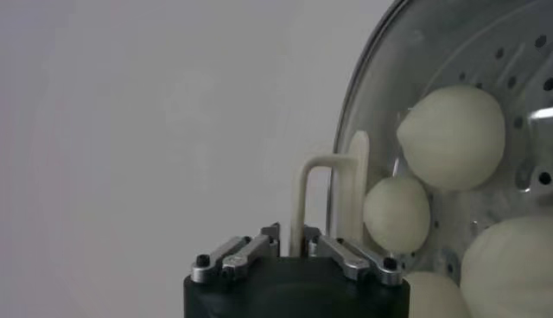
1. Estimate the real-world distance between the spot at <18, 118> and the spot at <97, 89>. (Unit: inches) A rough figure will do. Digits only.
6
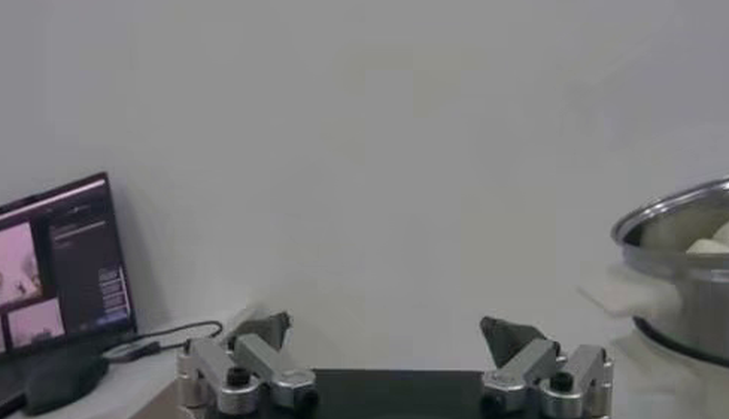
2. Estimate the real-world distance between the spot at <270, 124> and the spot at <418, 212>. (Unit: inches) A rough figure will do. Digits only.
10
